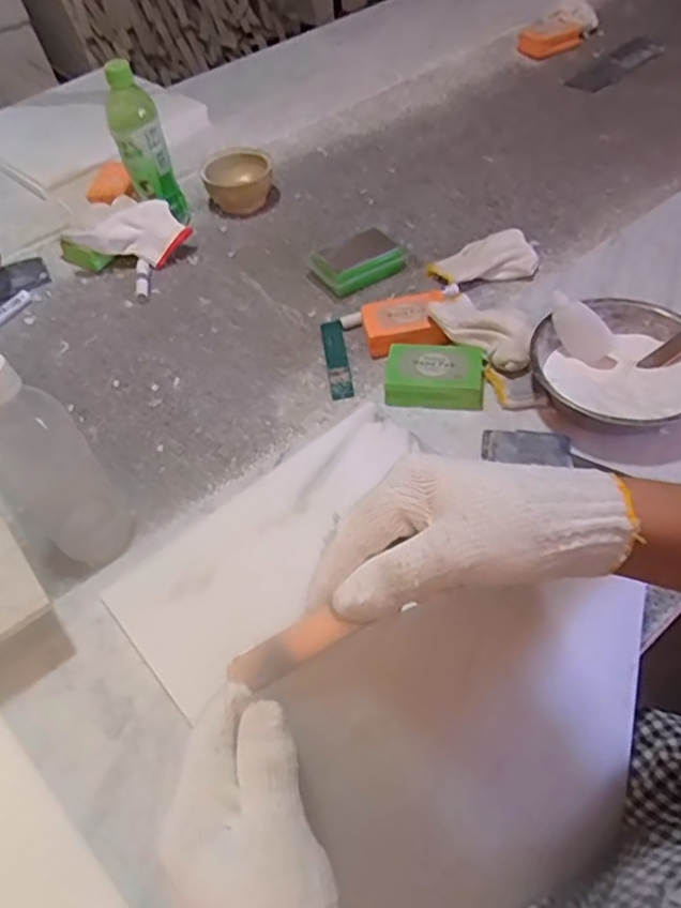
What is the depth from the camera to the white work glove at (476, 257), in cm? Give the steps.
Opposite edges: (427, 269), (538, 254)
True span across the view ≈ 13.2 cm
Span in pixels = √((538 − 427)² + (269 − 254)²) = 112 px
Focal length ≈ 660 px
Depth = focal length × true span ÷ span in pixels = 660 × 13.2 ÷ 112 = 77.8 cm
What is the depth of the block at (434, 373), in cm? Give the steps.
Opposite edges: (384, 374), (484, 379)
True span across the view ≈ 10.0 cm
Span in pixels = √((484 − 384)² + (379 − 374)²) = 100 px
Depth = focal length × true span ÷ span in pixels = 660 × 10.0 ÷ 100 = 66.0 cm
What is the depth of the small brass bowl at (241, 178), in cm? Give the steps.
Opposite edges: (201, 179), (272, 179)
True span across the view ≈ 10.0 cm
Span in pixels = 272 − 201 = 71 px
Depth = focal length × true span ÷ span in pixels = 660 × 10.0 ÷ 71 = 93.0 cm
